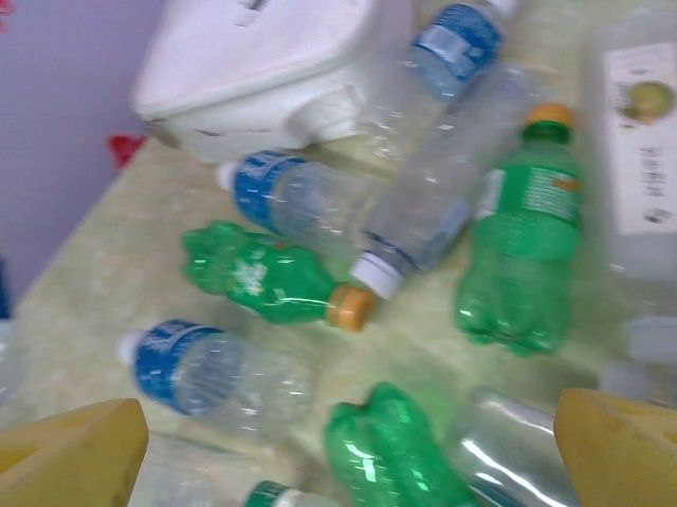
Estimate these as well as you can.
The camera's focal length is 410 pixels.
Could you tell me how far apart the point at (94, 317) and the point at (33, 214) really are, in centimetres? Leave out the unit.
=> 21.6
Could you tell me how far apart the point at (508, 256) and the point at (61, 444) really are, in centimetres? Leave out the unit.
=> 20.8
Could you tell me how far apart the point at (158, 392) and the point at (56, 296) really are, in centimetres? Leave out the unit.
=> 28.0
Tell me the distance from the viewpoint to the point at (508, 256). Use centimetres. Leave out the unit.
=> 22.2
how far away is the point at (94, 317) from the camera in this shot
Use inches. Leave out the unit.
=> 16.8
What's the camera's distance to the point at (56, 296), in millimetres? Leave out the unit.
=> 471
